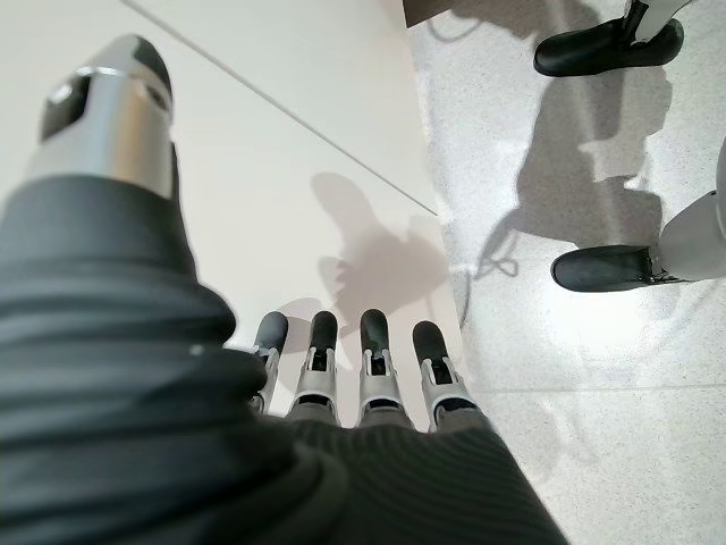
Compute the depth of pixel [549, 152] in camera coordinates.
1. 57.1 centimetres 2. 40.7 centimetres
1
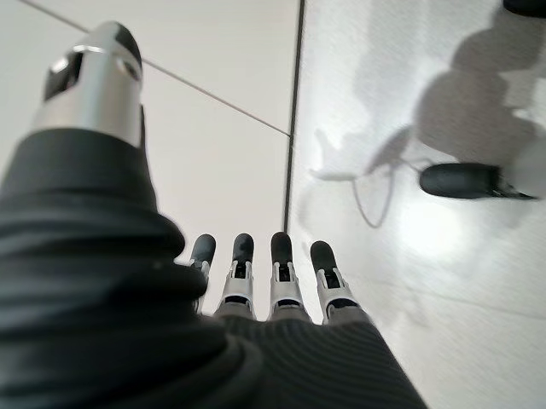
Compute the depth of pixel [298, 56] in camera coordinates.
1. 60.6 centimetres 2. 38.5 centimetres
1
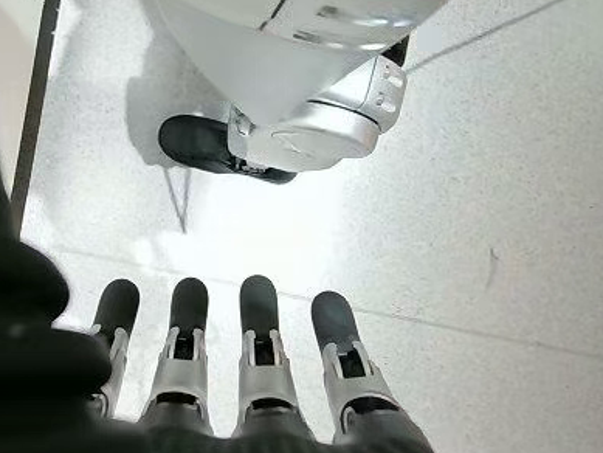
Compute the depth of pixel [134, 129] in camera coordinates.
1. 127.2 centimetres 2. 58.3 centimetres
2
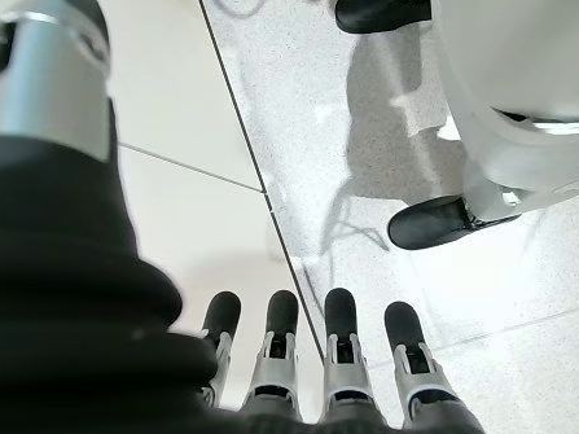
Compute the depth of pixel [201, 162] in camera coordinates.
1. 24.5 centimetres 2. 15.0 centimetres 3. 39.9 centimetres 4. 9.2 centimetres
3
